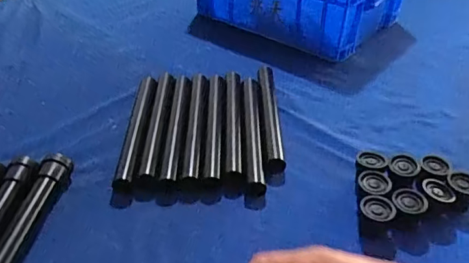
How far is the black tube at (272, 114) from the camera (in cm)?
63.3
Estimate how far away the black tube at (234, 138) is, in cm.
61.7
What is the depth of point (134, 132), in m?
0.596
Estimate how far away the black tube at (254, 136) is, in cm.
60.7
